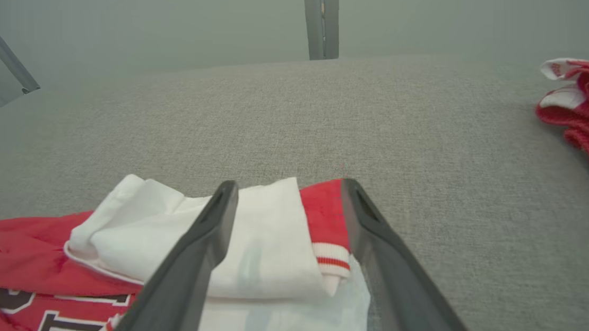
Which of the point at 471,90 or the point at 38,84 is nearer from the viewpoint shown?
the point at 471,90

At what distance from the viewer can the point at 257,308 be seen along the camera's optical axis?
134 millimetres

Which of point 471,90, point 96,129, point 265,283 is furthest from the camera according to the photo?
point 96,129

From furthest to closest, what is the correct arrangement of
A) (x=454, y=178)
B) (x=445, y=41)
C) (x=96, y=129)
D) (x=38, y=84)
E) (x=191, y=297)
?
(x=38, y=84) > (x=445, y=41) > (x=96, y=129) > (x=454, y=178) > (x=191, y=297)

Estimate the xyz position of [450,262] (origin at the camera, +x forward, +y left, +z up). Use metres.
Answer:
(0.149, -0.087, -0.054)

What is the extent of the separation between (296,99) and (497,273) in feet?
0.72

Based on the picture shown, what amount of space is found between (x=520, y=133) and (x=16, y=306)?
39.4 cm

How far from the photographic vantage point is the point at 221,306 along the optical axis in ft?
0.44

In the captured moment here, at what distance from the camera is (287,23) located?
614 millimetres

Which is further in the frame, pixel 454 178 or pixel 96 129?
pixel 96 129

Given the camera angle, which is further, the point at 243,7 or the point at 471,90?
the point at 243,7

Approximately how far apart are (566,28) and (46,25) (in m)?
1.30

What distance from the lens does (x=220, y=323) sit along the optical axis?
131 mm

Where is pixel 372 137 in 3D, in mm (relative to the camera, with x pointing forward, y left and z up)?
(226, -66, 24)

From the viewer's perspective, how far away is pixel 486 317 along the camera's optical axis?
5.13 inches

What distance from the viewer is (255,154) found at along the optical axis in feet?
0.74

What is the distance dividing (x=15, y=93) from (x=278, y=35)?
37.75 inches

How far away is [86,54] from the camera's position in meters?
0.74

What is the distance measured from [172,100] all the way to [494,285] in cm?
34.8

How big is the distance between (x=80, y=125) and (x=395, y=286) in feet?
1.28

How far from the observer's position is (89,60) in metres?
0.76

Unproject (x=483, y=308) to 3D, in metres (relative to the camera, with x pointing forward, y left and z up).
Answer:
(0.133, -0.095, -0.072)

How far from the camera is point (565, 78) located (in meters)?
0.19
